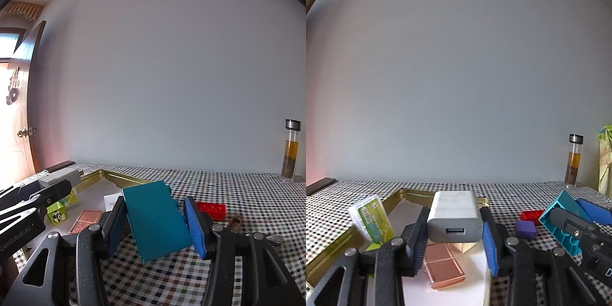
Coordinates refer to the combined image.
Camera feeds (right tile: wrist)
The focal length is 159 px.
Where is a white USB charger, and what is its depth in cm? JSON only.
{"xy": [454, 217], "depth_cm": 9.9}
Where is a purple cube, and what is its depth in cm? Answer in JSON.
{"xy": [525, 228], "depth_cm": 26.0}
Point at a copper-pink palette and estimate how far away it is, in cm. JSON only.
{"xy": [442, 263], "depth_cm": 17.9}
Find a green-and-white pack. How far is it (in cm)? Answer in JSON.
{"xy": [371, 219], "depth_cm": 19.6}
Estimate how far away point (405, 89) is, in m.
0.468
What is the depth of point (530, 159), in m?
0.552
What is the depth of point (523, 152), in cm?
54.4
